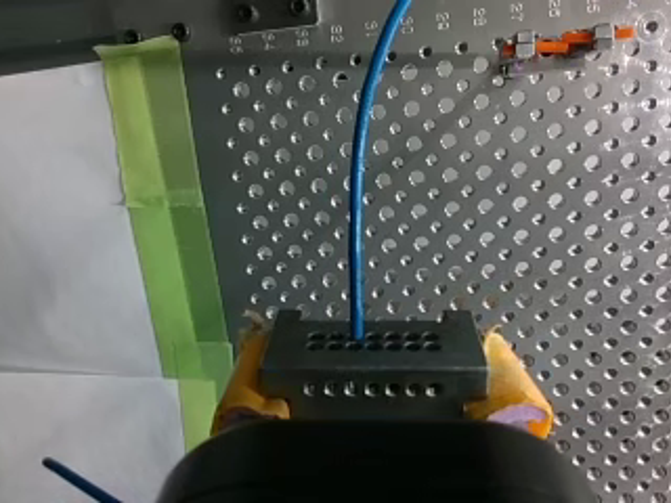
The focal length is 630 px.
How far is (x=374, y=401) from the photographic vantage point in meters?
0.115

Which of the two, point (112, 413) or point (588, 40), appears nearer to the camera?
point (588, 40)

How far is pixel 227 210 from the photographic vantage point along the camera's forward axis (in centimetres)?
40.0

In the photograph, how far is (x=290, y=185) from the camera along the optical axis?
0.392 m

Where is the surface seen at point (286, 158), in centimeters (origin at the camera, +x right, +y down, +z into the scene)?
(-3.0, -5.7, 38.9)

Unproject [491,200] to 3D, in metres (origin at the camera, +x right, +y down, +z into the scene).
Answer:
(0.093, -0.030, 0.371)

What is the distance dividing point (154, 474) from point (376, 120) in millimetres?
300

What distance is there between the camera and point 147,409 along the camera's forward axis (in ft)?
1.471

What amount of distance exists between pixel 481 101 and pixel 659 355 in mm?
190

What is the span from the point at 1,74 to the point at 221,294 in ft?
0.629

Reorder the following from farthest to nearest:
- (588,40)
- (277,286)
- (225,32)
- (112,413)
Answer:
1. (112,413)
2. (277,286)
3. (225,32)
4. (588,40)

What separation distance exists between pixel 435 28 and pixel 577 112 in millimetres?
93

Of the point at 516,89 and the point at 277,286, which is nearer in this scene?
the point at 516,89

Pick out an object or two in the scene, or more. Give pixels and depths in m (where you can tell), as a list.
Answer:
- dark grey connector block [374, 351]: 0.118 m
- blue cable [359, 179]

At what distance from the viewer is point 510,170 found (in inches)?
14.37

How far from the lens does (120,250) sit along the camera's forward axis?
42.0 cm

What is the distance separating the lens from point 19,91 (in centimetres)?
40.5

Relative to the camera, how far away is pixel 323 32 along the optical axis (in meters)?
0.365
